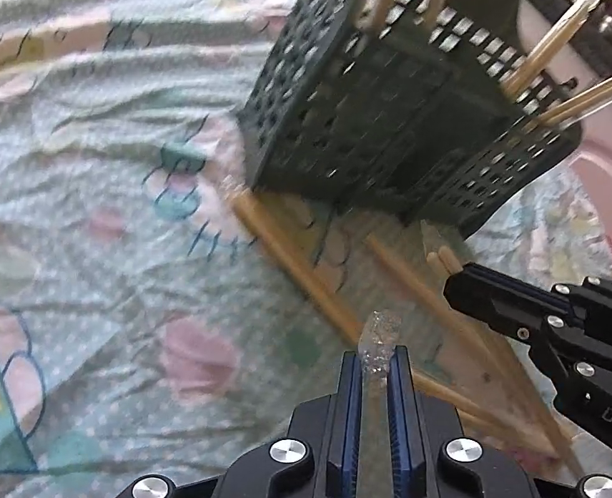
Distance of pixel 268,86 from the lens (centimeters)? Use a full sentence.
The estimated depth of pixel 268,86 from the camera is 22.6 cm.

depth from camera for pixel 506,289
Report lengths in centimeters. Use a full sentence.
The range from the camera to pixel 506,289 is 16.4 cm.

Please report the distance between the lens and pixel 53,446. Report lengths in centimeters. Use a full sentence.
Pixel 53,446 has a depth from the camera of 12.1 cm.

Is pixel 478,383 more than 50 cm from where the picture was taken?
no

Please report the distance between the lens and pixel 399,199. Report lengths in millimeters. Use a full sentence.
From the viewpoint of this photo, pixel 399,199 is 266 mm away.

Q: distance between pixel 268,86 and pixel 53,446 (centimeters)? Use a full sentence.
The vector from pixel 268,86 to pixel 53,446 has a length of 19.6 cm.

